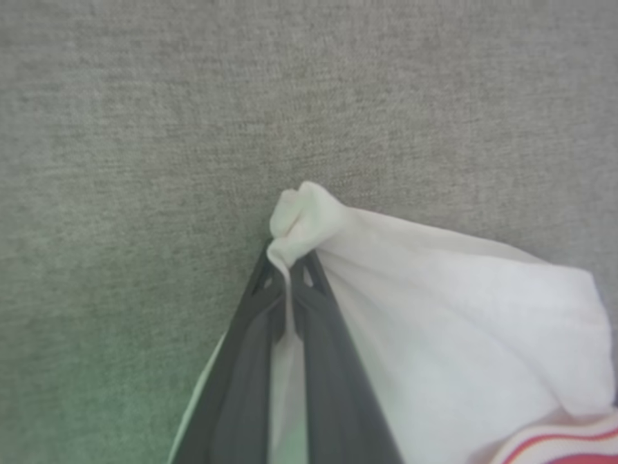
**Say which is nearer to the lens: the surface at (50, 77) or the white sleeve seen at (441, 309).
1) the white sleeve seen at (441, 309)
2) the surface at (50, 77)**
2) the surface at (50, 77)

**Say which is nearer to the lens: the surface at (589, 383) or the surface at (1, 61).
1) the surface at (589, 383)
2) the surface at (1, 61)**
2) the surface at (1, 61)

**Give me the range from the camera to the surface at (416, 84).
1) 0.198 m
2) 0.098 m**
2) 0.098 m

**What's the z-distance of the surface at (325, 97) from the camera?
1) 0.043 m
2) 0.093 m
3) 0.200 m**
2) 0.093 m

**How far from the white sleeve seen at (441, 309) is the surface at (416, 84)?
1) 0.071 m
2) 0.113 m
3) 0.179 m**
1) 0.071 m

